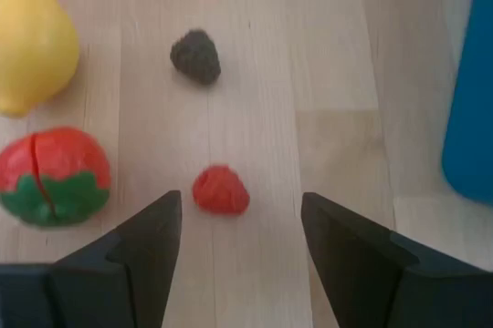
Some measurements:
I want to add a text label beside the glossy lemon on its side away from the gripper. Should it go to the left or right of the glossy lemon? left
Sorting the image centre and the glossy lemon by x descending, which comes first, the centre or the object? the centre
